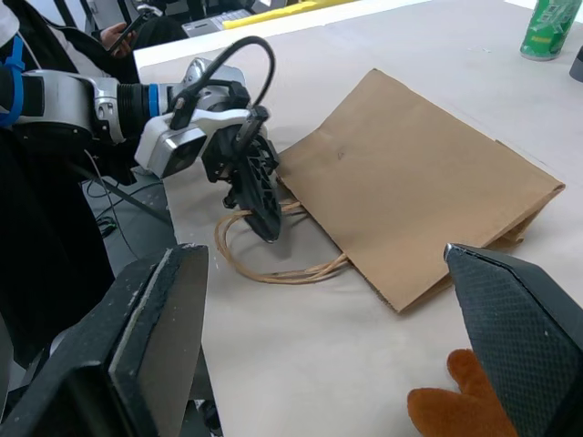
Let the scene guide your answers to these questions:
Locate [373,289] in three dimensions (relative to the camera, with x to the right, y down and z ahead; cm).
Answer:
(6.8, 5.5, 28.3)

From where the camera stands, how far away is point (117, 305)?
0.210ft

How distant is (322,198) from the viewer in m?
0.32

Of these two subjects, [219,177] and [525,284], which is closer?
[525,284]

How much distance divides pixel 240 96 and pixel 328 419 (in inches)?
10.39

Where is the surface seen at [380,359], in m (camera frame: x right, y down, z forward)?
(0.063, 0.095, 0.243)

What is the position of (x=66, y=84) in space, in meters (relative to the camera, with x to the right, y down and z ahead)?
(-0.205, -0.126, 0.329)

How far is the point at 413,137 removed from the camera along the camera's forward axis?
0.31 meters

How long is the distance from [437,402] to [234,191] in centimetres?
22.1

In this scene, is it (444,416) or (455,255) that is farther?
(444,416)

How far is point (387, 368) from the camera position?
23.8 cm

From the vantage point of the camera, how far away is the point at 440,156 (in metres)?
0.29

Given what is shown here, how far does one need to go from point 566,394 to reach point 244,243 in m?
0.28

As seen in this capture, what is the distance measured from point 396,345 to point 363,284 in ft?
0.18

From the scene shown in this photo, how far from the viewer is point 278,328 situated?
26.7 cm

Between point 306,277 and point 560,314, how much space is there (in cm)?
24.0

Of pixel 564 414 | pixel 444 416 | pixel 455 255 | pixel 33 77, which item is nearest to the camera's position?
pixel 564 414

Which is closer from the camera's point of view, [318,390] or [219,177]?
[318,390]

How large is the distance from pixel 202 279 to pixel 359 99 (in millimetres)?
310

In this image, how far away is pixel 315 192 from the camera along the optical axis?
330 millimetres

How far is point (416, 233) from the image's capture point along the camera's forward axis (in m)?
0.27

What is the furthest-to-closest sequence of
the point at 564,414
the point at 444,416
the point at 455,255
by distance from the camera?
the point at 444,416, the point at 455,255, the point at 564,414

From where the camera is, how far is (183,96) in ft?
0.88
